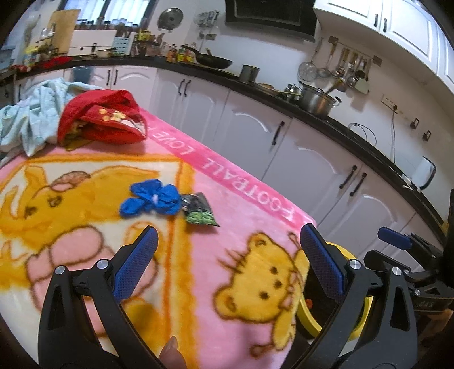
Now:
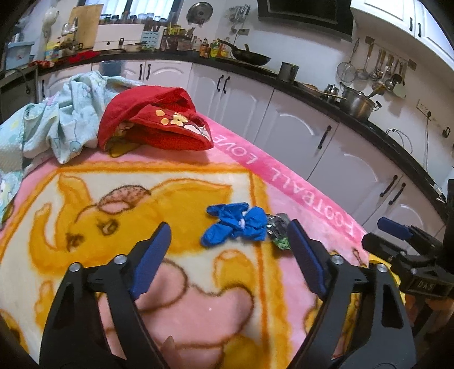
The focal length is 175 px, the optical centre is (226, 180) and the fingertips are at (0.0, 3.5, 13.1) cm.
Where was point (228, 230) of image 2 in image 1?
[141, 203]
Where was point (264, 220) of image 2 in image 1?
[174, 196]
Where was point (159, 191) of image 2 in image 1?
[97, 175]
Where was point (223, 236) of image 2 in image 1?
[137, 208]
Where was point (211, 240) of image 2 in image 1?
[125, 210]
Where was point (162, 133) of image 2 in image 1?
[106, 129]
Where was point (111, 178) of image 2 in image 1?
[63, 166]
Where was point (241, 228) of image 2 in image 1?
[153, 201]
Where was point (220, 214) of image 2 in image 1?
[137, 190]
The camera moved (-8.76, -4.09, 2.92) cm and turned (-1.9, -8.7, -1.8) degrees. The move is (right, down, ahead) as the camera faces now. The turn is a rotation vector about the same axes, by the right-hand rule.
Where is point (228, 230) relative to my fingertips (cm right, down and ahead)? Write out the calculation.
Same point in image 1: (141, 203)
Lens distortion: too large to triangulate
Depth by eye ≈ 21.0 cm
Right of the camera = (x - centre x) × depth / focal length = (228 - 226) × 21.0 / 175 = 0.2 cm
Down from the camera = (y - centre y) × depth / focal length = (230 - 180) × 21.0 / 175 = 6.0 cm
Offset = (right, down, depth) - fingertips = (0.2, 6.0, 21.0) - (0.0, 3.5, 13.1) = (0.2, 2.5, 7.9) cm
Between the fingers? no
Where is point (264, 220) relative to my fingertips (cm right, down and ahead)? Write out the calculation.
Same point in image 1: (174, 196)
Lens distortion: small
Without the rotation = (174, 196) rotated by (1.9, 8.7, 1.8) degrees = (202, 189)
Disparity in x = 202 - 264 = -62 px
Pixels from centre = 202 - 226 = -24 px
Depth = (focal length × move right - pixels from centre × move ahead) / disparity = (175 × (-8.76) - (-24) × 2.92) / (-62) = (-1533 - (-70.08)) / (-62) = -1462.92 / (-62) = 23.6 cm
Right of the camera ≈ 5.2 cm
Down from the camera ≈ 5.5 cm
Offset = (right, down, depth) - fingertips = (5.2, 5.5, 23.6) - (0.0, 3.5, 13.1) = (5.2, 2.0, 10.5) cm
Between the fingers? no
